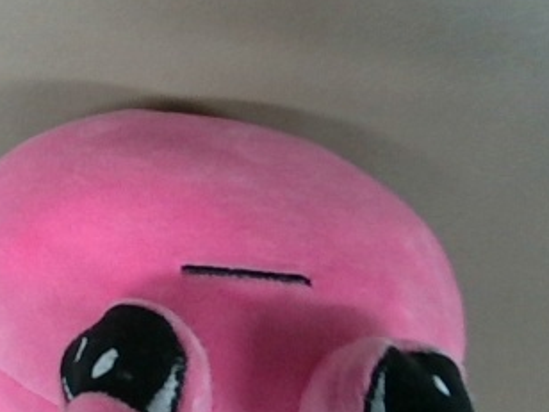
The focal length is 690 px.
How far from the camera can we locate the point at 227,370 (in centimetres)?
18.4

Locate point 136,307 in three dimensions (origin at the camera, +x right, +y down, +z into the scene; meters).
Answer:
(-0.033, 0.024, 0.160)

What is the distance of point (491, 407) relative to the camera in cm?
38.0

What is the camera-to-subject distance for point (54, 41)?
270 mm

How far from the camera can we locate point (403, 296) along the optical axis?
0.657 ft

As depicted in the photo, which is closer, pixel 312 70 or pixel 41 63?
pixel 41 63

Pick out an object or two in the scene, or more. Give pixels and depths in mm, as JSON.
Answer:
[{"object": "toy", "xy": [200, 243], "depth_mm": 192}]

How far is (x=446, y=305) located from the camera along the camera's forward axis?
223 millimetres

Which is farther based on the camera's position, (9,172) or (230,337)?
(9,172)

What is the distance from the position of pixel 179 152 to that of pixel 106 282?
4.7 centimetres

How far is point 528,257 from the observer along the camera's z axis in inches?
13.67

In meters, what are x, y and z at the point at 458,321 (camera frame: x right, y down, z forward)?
(0.061, 0.039, 0.240)

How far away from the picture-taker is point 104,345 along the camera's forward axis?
0.480 feet

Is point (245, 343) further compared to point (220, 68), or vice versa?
point (220, 68)

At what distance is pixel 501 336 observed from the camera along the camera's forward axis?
1.190 ft

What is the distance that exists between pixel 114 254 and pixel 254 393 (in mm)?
54

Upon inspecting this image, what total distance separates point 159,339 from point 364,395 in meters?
0.050

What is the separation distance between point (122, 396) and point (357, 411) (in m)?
0.058
